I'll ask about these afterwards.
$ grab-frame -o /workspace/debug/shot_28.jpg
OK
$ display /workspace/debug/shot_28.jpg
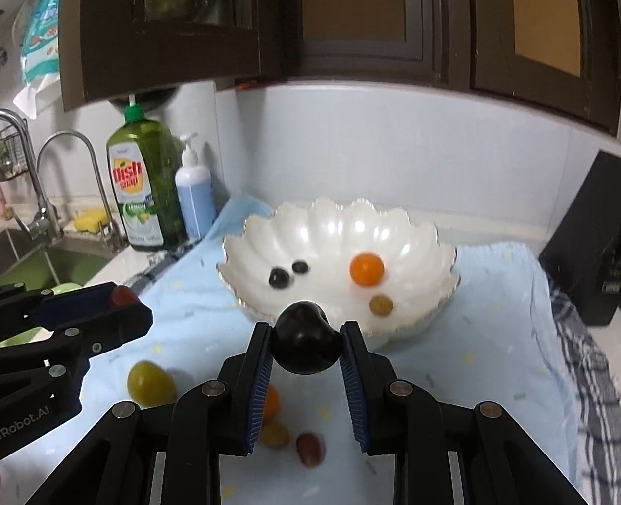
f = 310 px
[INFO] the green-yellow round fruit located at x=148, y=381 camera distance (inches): 9
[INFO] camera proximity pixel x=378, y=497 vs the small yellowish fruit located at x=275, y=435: pixel x=378, y=497
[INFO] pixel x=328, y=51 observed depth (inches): 19
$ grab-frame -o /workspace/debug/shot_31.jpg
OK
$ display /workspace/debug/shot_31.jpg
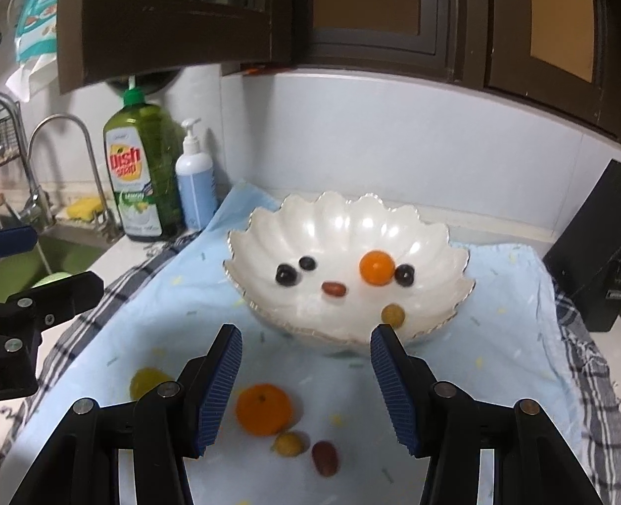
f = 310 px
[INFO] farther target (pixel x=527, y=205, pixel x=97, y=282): pixel x=527, y=205
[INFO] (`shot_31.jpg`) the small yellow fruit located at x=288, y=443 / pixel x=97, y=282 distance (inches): 7
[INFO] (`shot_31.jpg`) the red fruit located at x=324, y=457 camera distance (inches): 8
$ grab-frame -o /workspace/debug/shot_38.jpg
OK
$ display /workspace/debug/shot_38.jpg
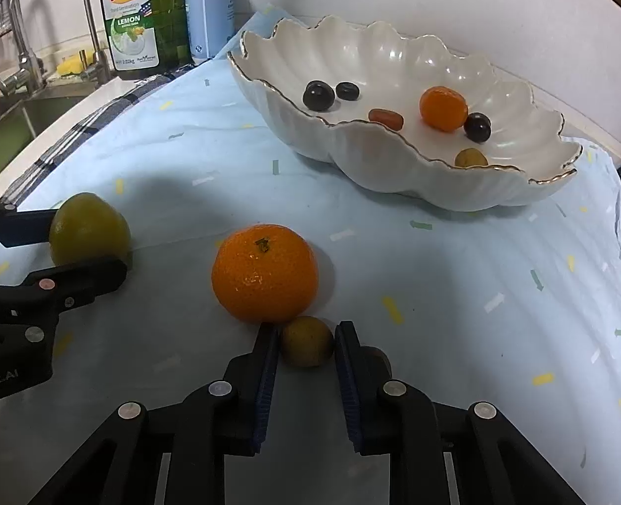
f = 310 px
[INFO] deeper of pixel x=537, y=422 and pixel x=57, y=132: pixel x=57, y=132
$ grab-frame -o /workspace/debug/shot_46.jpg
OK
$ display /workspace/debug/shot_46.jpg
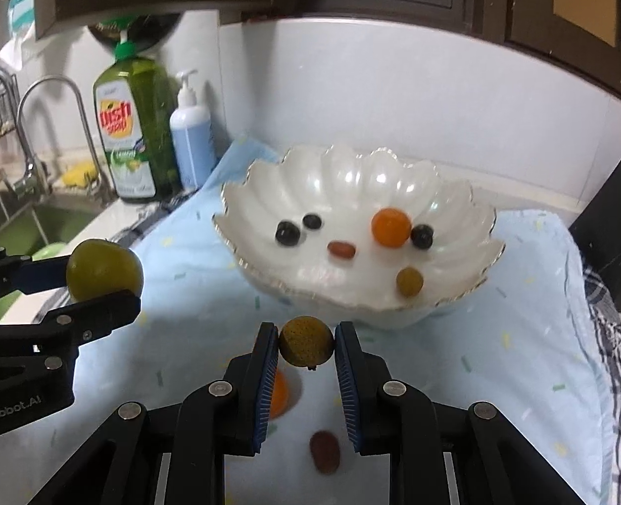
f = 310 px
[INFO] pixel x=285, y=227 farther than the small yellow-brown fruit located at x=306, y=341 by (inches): 8
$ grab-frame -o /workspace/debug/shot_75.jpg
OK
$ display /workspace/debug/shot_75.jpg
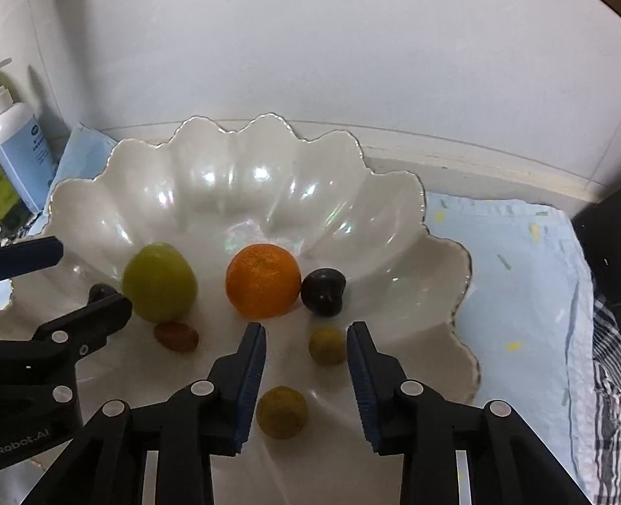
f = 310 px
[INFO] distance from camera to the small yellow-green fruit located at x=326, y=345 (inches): 6
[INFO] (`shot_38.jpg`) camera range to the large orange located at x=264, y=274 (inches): 5
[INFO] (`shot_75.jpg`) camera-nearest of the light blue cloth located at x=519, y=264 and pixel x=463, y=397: pixel x=463, y=397
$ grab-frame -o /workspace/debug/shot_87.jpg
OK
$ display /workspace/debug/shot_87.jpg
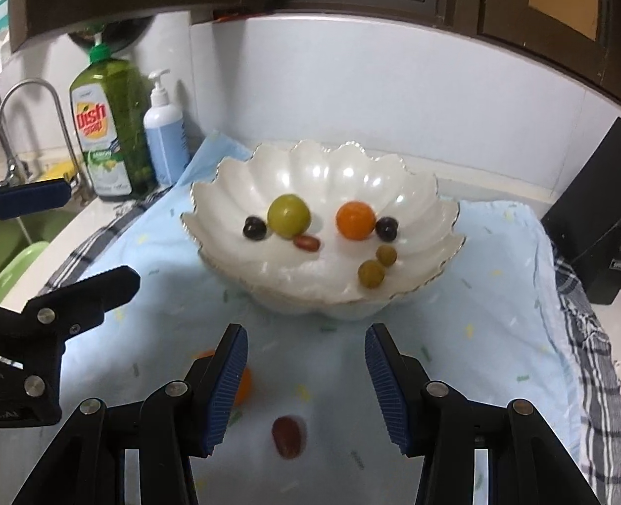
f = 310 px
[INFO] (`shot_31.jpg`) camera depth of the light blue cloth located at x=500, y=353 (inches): 11
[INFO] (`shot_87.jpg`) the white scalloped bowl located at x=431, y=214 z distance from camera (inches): 13
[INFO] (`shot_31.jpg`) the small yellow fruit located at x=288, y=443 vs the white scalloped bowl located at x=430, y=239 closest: small yellow fruit
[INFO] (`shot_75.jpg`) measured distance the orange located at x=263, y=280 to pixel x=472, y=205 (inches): 8
